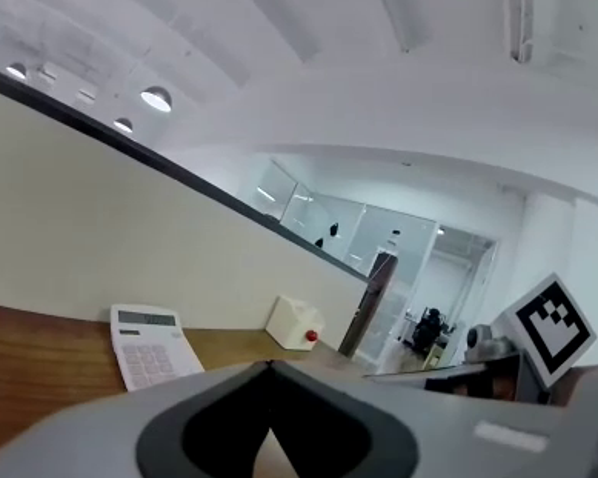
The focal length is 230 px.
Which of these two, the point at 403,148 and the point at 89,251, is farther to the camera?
the point at 403,148

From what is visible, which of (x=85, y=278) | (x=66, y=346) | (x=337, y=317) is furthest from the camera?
(x=337, y=317)

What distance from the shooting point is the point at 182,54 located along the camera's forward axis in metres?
2.876

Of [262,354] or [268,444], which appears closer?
[268,444]

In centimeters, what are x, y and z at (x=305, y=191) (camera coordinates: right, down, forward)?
(13.0, -96.0, 463.7)

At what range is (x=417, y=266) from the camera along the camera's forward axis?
11.205 ft

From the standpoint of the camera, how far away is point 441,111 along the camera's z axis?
1850mm

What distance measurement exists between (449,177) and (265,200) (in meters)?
2.965

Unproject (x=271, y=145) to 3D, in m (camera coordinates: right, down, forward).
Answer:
(-0.352, -1.259, 2.977)

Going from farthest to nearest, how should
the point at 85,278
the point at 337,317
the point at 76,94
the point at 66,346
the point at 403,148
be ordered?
the point at 76,94, the point at 403,148, the point at 337,317, the point at 85,278, the point at 66,346

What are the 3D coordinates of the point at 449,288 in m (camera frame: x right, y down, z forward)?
(2.567, 0.805, 3.602)

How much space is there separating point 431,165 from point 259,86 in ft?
9.694

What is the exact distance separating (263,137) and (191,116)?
2.313m

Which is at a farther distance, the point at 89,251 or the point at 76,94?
the point at 76,94

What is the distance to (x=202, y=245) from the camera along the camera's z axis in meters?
0.396

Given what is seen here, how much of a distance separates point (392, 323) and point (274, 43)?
4.429 meters

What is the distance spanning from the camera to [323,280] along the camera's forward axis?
31.86 inches

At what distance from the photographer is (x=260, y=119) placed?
10.318 feet

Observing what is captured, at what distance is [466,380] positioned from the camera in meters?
0.136

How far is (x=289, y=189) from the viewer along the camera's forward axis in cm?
441.7

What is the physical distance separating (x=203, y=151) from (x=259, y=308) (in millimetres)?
4067

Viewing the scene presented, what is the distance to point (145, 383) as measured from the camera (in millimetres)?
207

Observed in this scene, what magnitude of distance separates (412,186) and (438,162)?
180.0 centimetres
